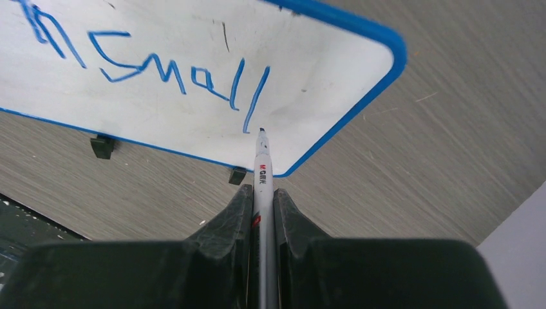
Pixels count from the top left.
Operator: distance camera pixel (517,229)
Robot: Approx. 40.5 cm
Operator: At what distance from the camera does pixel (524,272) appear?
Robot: Approx. 37.7 cm
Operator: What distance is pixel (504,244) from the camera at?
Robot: Approx. 40.8 cm
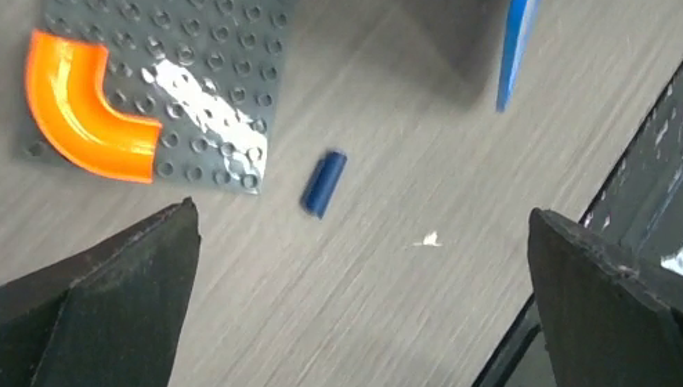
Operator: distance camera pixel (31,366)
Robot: Approx. 8.1 cm
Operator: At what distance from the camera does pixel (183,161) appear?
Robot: Approx. 33.8 cm
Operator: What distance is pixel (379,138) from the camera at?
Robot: Approx. 39.2 cm
